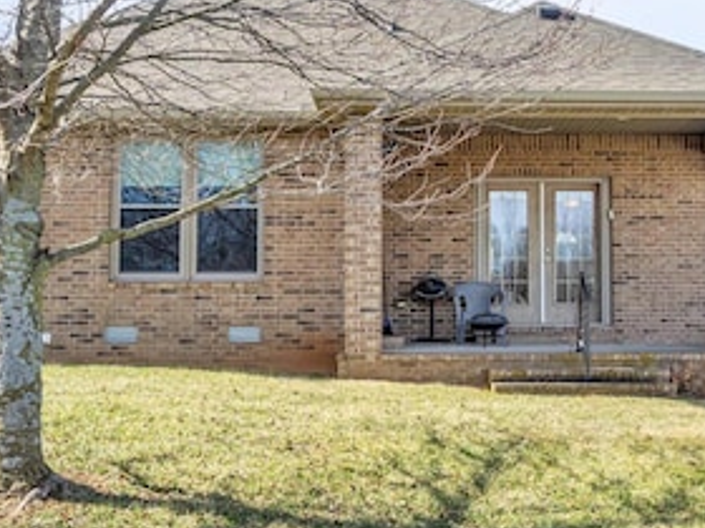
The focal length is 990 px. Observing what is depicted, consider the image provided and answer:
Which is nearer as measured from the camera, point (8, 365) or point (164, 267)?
point (8, 365)

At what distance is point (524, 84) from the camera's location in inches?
334

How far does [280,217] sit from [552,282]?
3.89 metres

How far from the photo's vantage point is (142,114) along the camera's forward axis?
6.64m

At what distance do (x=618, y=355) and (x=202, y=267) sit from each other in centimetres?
484

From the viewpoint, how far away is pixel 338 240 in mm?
11679

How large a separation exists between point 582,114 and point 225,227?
4343mm

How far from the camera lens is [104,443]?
6937 millimetres

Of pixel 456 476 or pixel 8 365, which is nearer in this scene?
pixel 8 365

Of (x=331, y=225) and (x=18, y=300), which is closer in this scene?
(x=18, y=300)

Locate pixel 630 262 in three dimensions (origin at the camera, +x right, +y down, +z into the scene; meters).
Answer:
(3.57, -0.03, 12.90)

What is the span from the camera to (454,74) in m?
7.46

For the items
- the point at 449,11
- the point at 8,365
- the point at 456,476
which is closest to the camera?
the point at 8,365

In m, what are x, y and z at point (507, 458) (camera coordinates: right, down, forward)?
(1.08, 1.37, 7.11)

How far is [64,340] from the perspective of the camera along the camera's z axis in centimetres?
1163

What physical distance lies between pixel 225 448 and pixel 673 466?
3.10m

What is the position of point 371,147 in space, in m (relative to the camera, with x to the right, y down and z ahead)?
(0.19, -1.22, 10.22)

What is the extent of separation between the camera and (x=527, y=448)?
737 centimetres

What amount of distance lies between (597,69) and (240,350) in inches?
208

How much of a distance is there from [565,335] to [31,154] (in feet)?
28.7

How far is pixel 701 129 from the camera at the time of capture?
12.7 meters

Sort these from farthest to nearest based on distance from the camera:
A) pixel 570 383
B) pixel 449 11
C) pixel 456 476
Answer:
1. pixel 449 11
2. pixel 570 383
3. pixel 456 476

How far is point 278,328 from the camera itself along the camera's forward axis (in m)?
11.6
